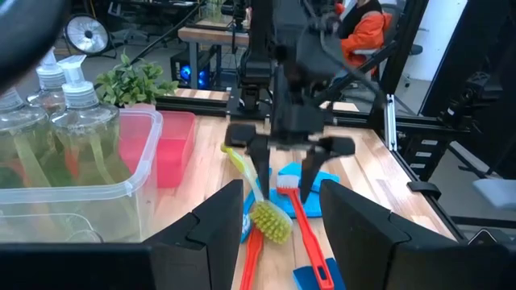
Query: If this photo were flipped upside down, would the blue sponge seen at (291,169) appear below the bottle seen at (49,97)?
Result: no
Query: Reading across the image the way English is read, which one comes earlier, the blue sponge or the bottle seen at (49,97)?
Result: the bottle
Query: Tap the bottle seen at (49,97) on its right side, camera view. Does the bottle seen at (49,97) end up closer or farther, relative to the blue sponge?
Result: farther
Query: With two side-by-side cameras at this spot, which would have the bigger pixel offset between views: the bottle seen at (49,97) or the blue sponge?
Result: the bottle
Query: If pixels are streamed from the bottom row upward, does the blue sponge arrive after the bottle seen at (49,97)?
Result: no
